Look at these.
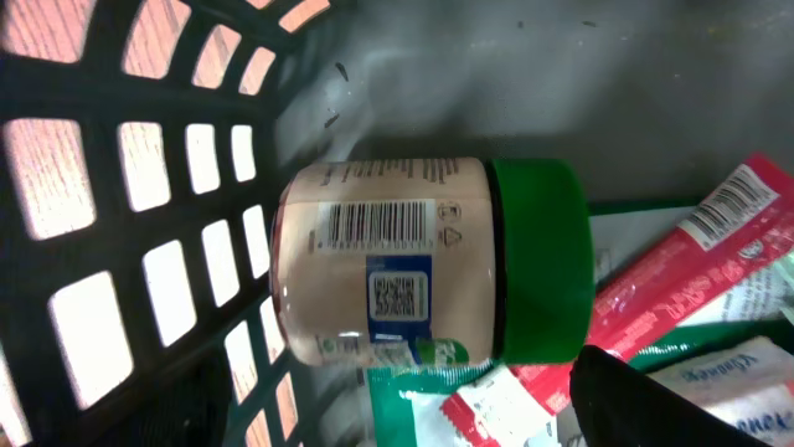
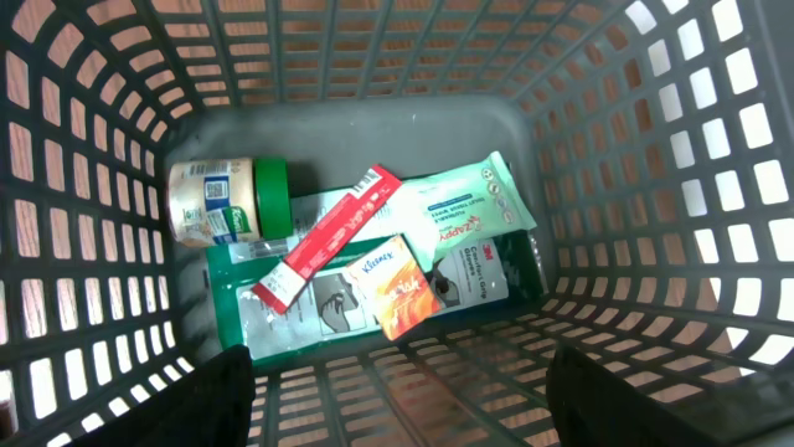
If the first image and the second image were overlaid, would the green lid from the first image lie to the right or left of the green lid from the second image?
right
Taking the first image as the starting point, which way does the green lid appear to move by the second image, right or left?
left
